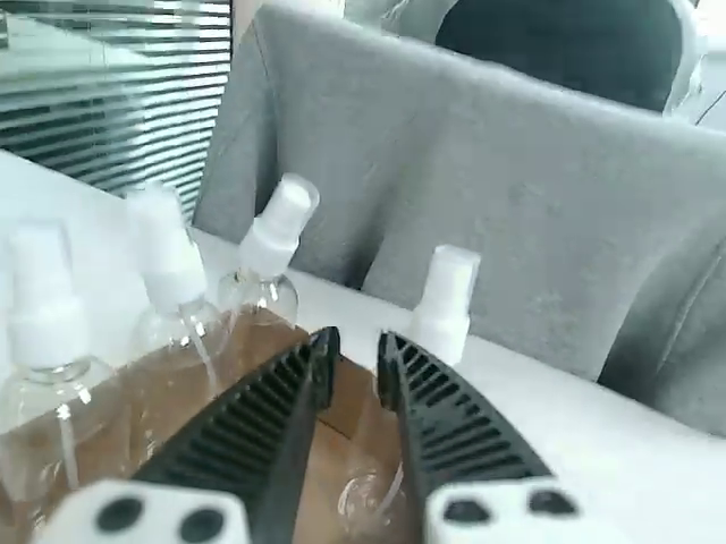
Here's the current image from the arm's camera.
Tell me how far into the scene pixel 396,210 sits, measured from the camera. [cm] Return JSON.
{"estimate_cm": 44.2}
I want to know how far pixel 118,351 is from the camera. [cm] Return JSON.
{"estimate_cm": 36.5}
Compared with pixel 39,252, is pixel 539,490 closer to the camera? Return JSON.
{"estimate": true}
Please identify which of pixel 410,206 and pixel 43,286 is nearest the camera. Return JSON.
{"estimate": "pixel 43,286"}
What's the spatial distance between pixel 410,206 and pixel 412,414, in cm? Return JSON.
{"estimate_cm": 34.9}
In this picture, how far from the camera is pixel 412,414, in cm? Return JSON.
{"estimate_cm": 9.6}
Roughly how far is pixel 43,286 from pixel 39,252 in the actual scene, in cm? Return JSON.
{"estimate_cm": 1.1}
